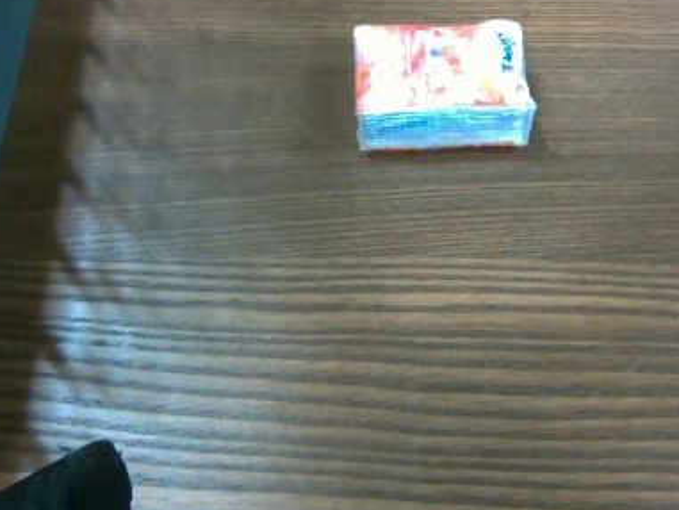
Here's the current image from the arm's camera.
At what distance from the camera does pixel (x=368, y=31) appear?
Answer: 25.3 cm
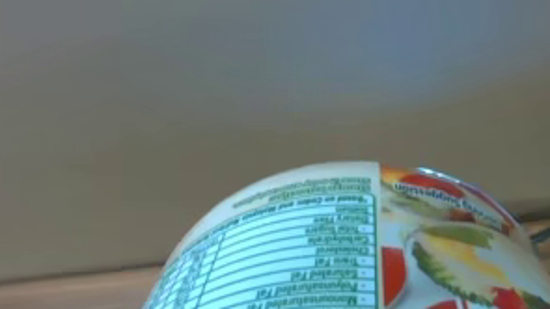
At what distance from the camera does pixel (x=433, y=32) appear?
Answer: 23.1 cm
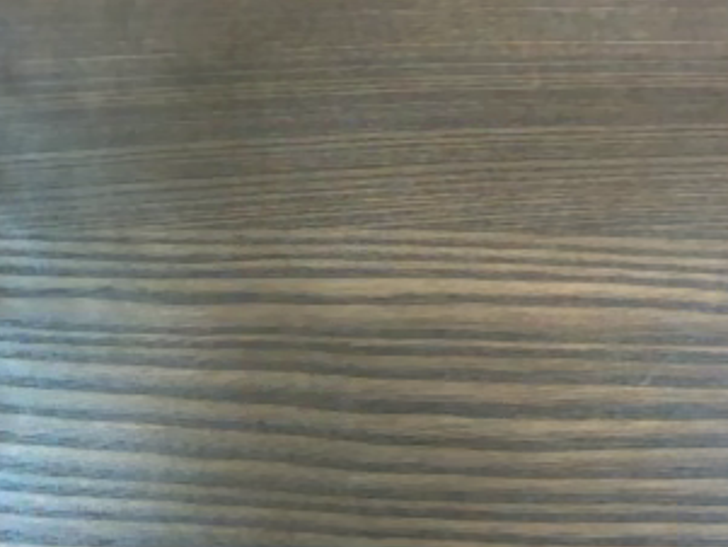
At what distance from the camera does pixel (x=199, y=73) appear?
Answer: 25.6 cm
